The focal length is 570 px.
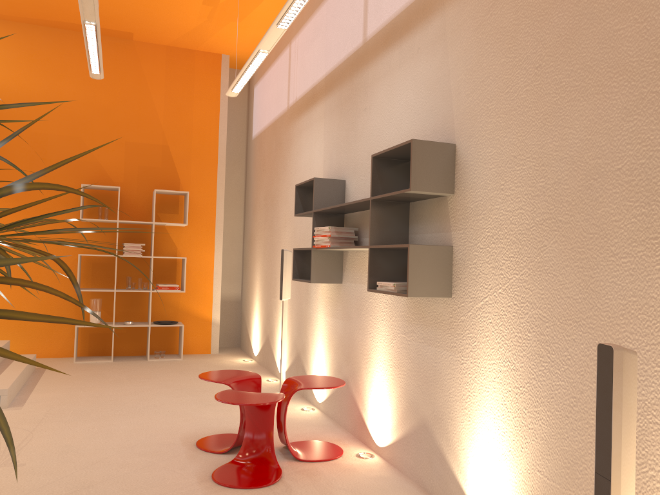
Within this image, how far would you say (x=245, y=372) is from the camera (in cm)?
389

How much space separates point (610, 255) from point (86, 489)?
2734 mm

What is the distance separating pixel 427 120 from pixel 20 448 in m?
3.18

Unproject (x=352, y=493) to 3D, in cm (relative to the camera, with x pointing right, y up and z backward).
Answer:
(12, -130, -302)

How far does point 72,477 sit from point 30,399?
194cm

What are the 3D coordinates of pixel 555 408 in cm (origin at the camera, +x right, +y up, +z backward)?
(87, -62, -221)

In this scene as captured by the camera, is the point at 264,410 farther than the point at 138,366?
No

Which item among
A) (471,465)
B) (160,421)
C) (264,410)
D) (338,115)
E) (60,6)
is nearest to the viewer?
(471,465)

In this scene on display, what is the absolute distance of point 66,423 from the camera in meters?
4.11

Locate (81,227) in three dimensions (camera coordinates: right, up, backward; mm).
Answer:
(-2940, 240, -6764)

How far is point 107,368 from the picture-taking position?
20.0 ft

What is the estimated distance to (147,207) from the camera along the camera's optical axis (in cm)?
703

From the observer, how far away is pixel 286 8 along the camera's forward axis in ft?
11.9

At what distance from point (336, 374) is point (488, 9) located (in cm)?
277

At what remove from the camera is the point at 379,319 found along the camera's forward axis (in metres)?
3.69

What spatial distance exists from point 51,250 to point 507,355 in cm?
580

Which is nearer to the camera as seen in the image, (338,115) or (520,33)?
(520,33)

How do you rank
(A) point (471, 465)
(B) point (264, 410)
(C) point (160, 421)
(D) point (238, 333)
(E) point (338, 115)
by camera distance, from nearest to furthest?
(A) point (471, 465) < (B) point (264, 410) < (C) point (160, 421) < (E) point (338, 115) < (D) point (238, 333)

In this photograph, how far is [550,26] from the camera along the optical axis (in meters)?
2.32

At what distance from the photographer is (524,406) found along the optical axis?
237 centimetres

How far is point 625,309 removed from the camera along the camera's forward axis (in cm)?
192

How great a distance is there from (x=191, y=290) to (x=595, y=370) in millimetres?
5824
